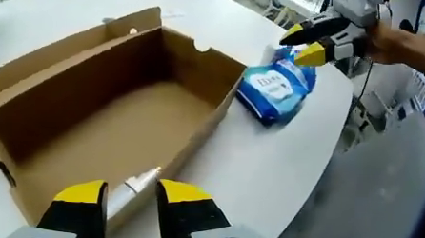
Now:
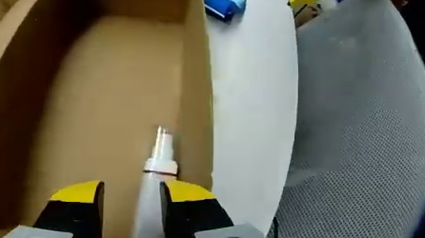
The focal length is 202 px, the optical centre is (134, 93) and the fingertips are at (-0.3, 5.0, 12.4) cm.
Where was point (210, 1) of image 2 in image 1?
[255, 100]
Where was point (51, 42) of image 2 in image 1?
[116, 78]
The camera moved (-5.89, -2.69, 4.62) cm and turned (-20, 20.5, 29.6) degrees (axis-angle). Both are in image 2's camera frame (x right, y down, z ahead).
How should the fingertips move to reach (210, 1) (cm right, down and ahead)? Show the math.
Match in image 1: (255, 100)
Lens distortion: too large to triangulate
Estimated depth: about 24.4 cm
Right of the camera: about 10.5 cm
Down from the camera: about -12.7 cm
Offset = (right, down, depth) - fingertips = (10.5, -12.7, 24.4) - (-0.3, 5.0, 12.4) = (10.8, -17.7, 12.0) cm
Between the fingers? no
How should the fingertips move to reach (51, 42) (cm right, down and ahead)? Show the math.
Match in image 1: (116, 78)
Lens distortion: too large to triangulate
Estimated depth: about 20.8 cm
Right of the camera: about -9.2 cm
Down from the camera: about -5.7 cm
Offset = (right, down, depth) - fingertips = (-9.2, -5.7, 20.8) - (-0.3, 5.0, 12.4) = (-8.9, -10.7, 8.4) cm
Between the fingers? no
